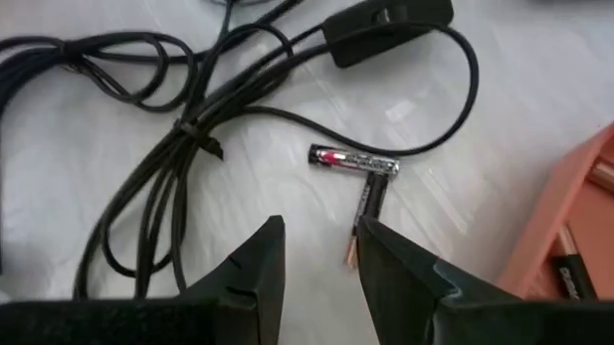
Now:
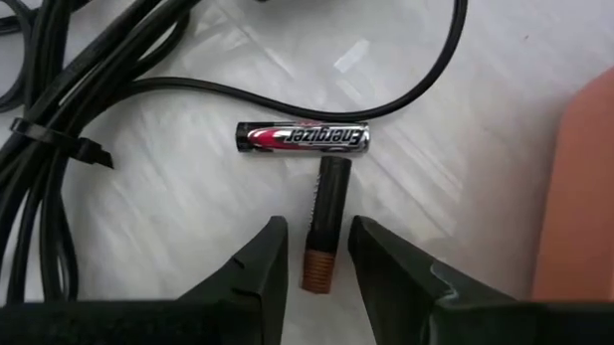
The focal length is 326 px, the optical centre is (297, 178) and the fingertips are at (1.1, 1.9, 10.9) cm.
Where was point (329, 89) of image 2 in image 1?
[376, 132]
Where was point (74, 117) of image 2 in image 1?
[211, 122]
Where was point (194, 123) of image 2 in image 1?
[280, 140]
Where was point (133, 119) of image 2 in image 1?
[241, 131]
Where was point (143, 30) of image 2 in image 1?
[262, 75]
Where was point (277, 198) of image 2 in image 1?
[330, 199]
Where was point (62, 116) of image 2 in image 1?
[205, 121]
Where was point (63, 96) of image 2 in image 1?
[207, 109]
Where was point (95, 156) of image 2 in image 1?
[215, 150]
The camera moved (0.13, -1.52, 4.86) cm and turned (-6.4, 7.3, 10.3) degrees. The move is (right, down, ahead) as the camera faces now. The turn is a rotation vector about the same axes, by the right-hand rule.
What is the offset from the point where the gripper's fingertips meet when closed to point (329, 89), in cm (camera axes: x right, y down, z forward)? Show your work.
Same point in image 1: (376, 132)
Lens distortion: small
With the camera's turn undone = (376, 132) rotated by (6.4, -7.3, -10.3) degrees = (322, 86)
Parallax in x = 322 − 329 = -7 px, too small to triangulate
Depth by eye ≈ 11.3 cm
Right of the camera = (x − centre x) × depth / focal length = (329 − 297) × 11.3 / 326 = 1.1 cm
Down from the camera = (y − centre y) × depth / focal length = (89 − 178) × 11.3 / 326 = -3.1 cm
From the fingertips = (right, down, depth) − fingertips = (1.1, -3.1, 11.3) − (1.1, 1.9, 10.9) = (0.0, -5.0, 0.4) cm
Between the fingers? no
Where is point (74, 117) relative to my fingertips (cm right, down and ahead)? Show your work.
Same point in image 1: (211, 122)
Lens distortion: small
With the camera's turn undone = (211, 122) rotated by (6.4, -7.3, -10.3) degrees = (149, 102)
Parallax in x = 149 − 74 = 75 px
Pixels from centre = 149 − 297 = -148 px
Depth = (focal length × move right − pixels from centre × move ahead) / parallax = (326 × 0.13 − (-148) × 4.86) / 75 = (42.38 − (-719.28)) / 75 = 761.66 / 75 = 10.2 cm
Right of the camera = (x − centre x) × depth / focal length = (74 − 297) × 10.2 / 326 = -7.0 cm
Down from the camera = (y − centre y) × depth / focal length = (117 − 178) × 10.2 / 326 = -1.9 cm
From the fingertips = (right, down, depth) − fingertips = (-7.0, -1.9, 10.2) − (1.1, 1.9, 10.9) = (-8.1, -3.8, -0.7) cm
Between the fingers? no
